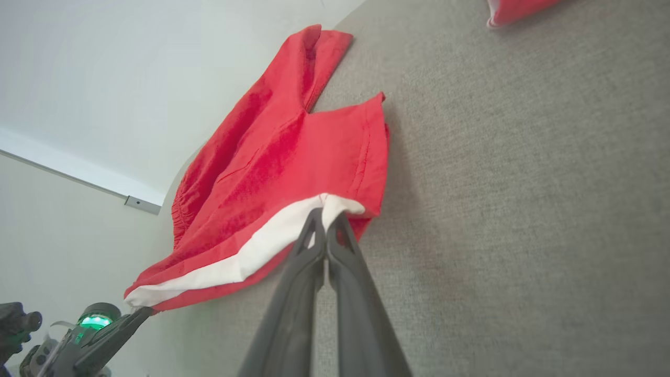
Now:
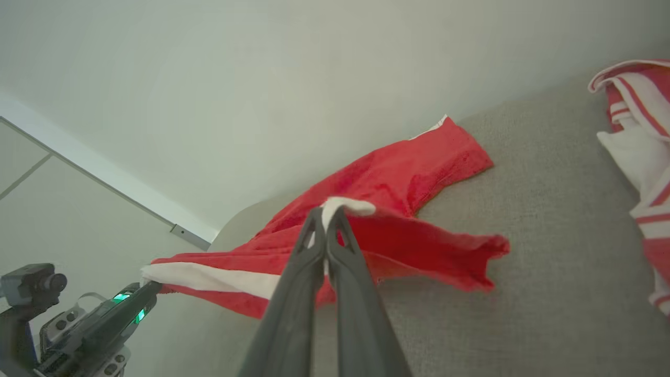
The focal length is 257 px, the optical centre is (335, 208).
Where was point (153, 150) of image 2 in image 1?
[83, 116]
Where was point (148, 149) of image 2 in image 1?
[77, 116]
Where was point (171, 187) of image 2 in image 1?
[112, 157]
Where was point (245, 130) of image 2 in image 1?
[176, 73]
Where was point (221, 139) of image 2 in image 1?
[154, 88]
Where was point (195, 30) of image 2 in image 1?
out of view
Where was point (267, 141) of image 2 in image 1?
[202, 81]
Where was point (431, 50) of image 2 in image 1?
out of view
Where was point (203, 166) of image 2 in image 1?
[141, 124]
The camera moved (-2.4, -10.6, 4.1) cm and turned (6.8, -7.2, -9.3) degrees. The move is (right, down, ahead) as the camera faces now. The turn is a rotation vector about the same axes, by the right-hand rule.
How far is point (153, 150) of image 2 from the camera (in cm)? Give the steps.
In image 1: (83, 116)
Lens distortion: too large to triangulate
Depth ≈ 83.0 cm
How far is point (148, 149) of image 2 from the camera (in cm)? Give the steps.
In image 1: (77, 116)
Lens distortion: too large to triangulate
Depth ≈ 83.4 cm
